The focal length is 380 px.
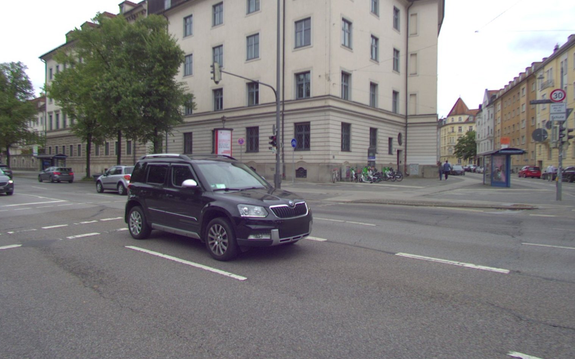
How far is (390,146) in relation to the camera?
38276 mm

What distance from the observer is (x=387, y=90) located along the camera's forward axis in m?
37.0

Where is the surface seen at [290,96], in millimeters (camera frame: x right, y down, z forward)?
(271, -6647, 30895)

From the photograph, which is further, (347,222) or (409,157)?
(409,157)

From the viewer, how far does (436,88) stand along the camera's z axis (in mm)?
39250

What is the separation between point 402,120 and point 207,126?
2019cm

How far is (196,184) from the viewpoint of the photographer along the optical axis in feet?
21.8

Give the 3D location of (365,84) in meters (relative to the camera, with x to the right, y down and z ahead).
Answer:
(6.84, -8.20, 33.41)

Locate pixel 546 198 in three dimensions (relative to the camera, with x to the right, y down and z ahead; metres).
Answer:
(11.47, 0.79, 17.44)

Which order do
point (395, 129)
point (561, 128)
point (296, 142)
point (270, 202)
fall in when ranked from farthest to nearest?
point (561, 128) → point (395, 129) → point (296, 142) → point (270, 202)

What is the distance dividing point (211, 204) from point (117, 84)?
21485 millimetres

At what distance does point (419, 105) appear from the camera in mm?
39856

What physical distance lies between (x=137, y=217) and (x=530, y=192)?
20.4 m

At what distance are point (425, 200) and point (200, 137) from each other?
26768 millimetres

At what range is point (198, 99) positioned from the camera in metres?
38.4

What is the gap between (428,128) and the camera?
3955 centimetres

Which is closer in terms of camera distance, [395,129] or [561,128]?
[395,129]

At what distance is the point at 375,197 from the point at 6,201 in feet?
52.8

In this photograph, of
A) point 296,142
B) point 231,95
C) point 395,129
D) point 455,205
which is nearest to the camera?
point 455,205

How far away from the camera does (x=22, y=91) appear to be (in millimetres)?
51818

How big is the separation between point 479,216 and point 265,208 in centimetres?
823

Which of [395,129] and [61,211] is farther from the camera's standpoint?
[395,129]

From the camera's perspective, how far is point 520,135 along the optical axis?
2879 inches
